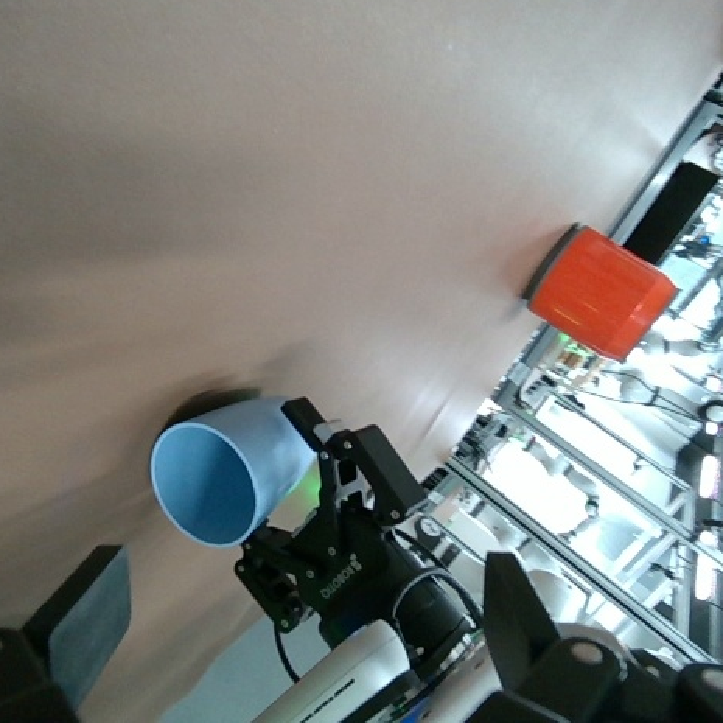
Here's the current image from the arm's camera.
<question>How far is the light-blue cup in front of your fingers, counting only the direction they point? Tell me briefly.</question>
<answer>24.2 cm in the pointing direction.</answer>
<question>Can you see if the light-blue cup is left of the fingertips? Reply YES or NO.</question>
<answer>YES.</answer>
